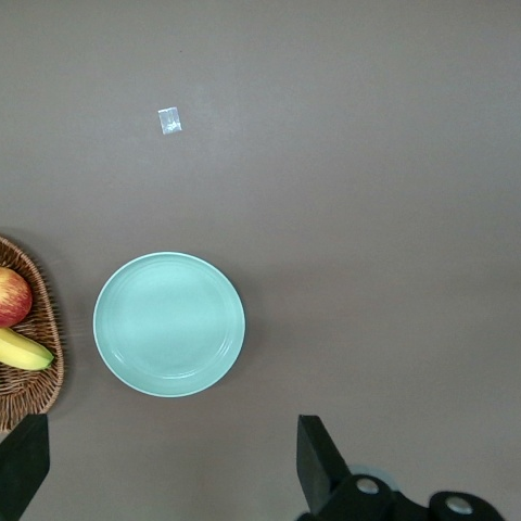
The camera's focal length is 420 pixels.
Is the mint-green plate seen at x=169, y=320 broader than 4 inches? Reply YES or NO.
YES
Must the mint-green plate seen at x=169, y=320 go left or right to be in the horizontal centre of the picture?
right
